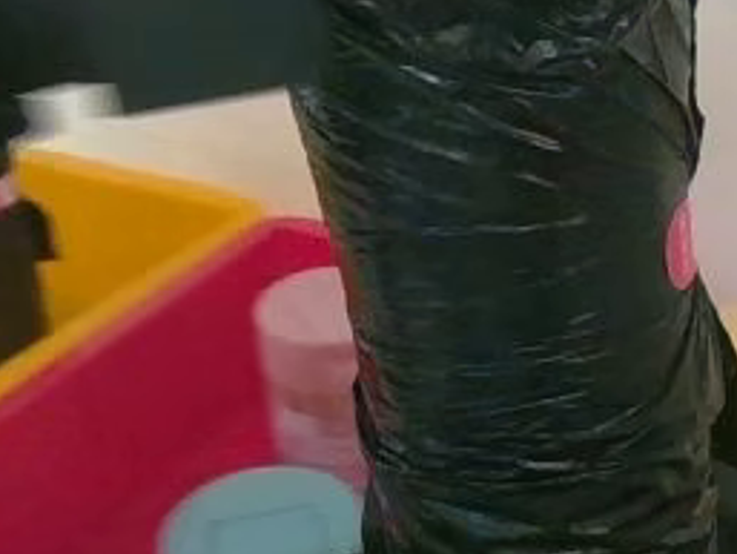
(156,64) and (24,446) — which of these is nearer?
(156,64)

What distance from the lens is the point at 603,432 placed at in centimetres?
12.5

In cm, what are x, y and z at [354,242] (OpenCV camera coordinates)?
(-0.1, -0.4, 12.3)

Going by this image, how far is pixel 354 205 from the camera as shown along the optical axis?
0.119m

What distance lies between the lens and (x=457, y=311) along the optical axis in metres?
0.119

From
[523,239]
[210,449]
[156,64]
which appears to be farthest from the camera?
[210,449]

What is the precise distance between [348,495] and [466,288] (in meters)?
0.179

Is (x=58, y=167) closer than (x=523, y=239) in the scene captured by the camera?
No

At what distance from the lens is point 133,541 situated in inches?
15.60

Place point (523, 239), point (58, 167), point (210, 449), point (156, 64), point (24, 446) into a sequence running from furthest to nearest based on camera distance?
point (58, 167) > point (210, 449) > point (24, 446) > point (523, 239) > point (156, 64)

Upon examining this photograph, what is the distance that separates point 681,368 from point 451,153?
3.9 centimetres

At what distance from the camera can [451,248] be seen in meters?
0.115

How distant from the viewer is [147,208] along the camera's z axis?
1.610ft

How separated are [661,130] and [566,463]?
0.039 m

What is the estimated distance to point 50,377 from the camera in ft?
1.218

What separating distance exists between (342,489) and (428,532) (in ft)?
0.507

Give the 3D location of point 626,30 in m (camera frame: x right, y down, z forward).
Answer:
(0.025, -0.024, 0.106)

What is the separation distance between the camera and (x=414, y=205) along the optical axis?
0.114m

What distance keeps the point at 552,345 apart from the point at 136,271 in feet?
1.323

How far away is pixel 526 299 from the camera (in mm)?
116

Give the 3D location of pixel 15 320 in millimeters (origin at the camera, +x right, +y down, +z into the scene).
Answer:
(-134, 16, 455)

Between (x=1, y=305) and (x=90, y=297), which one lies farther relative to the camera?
(x=90, y=297)
